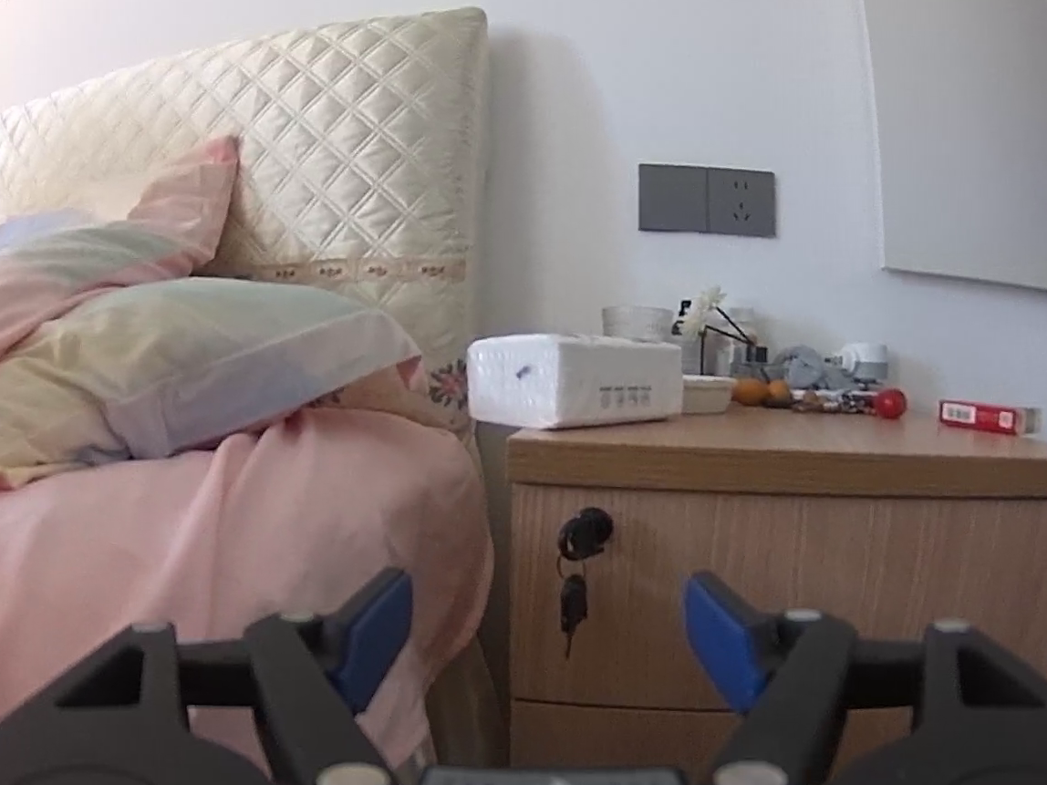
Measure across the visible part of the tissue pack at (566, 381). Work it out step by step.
Physical size ≈ 15.4 cm
Opposite edges: (468, 381), (682, 381)
Size in the image = 682 - 468 = 214 px
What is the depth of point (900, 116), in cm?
71.3
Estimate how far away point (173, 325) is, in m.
0.367
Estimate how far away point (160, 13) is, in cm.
78.8
